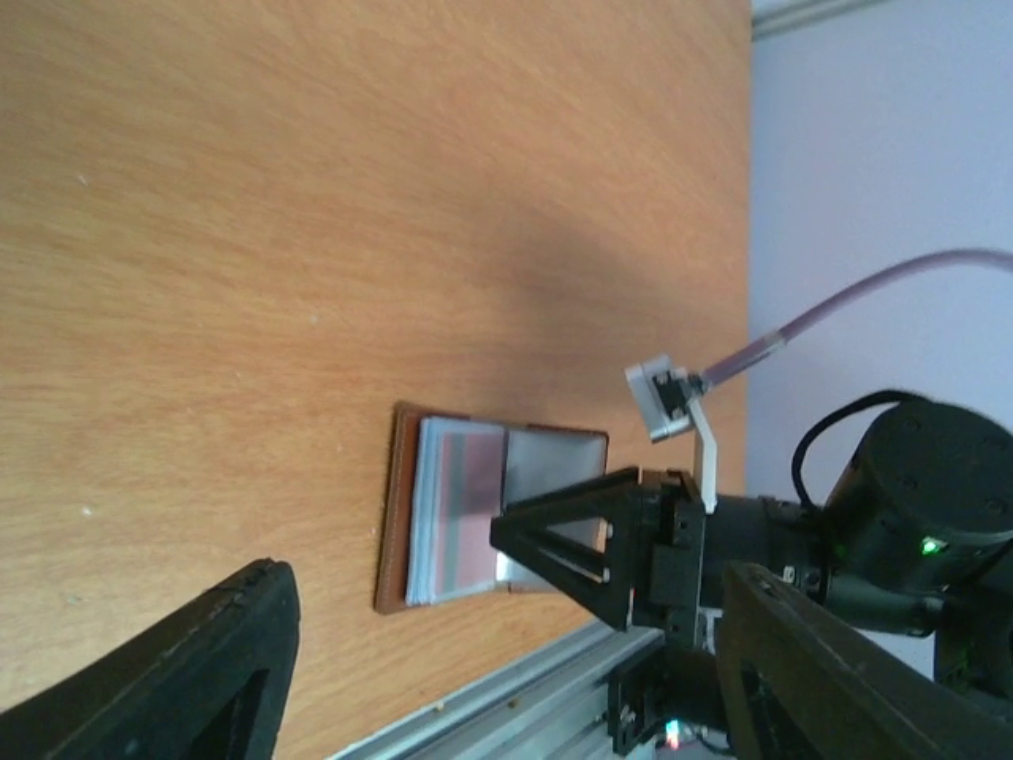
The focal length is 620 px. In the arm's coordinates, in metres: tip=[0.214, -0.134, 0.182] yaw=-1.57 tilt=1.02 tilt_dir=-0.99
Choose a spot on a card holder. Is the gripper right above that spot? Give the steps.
Card holder: pixel (540, 467)
Where the gripper would land: (70, 485)
Gap right in the picture ~ 0.245 m
Gap up in the picture ~ -0.013 m (measured parallel to the ground, though from here the point appears above the landing spot)
Picture right, in the arm's axes = (cos(yaw), sin(yaw)) = (cos(-1.57), sin(-1.57)) = (0.001, -1.000)
Picture up, in the arm's axes = (-sin(yaw), cos(yaw)) = (1.000, 0.001)
Move = gap right * picture right + gap up * picture up = 0.245 * (0.001, -1.000) + (-0.013) * (1.000, 0.001) = (-0.013, -0.245) m
New position = tip + move = (0.214, -0.134) + (-0.013, -0.245) = (0.201, -0.379) m
Length of the move = sqrt((-0.013)**2 + (-0.245)**2) = 0.245 m
Lined up (within 0.02 m)? 0.245 >= 0.02, so no
